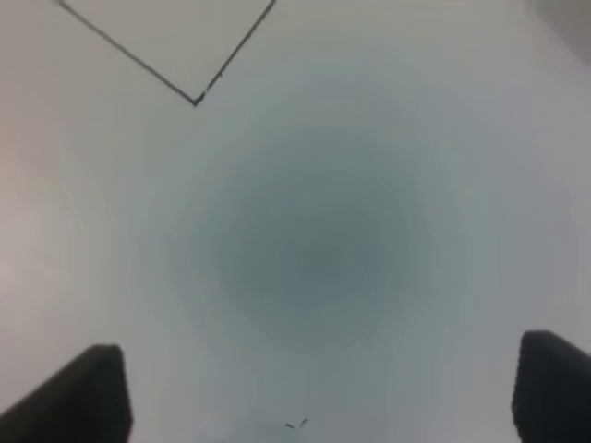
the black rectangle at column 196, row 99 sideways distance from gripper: 6.1cm left
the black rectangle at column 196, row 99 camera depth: 37.5cm
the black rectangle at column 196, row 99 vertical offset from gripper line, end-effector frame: 0.5cm up
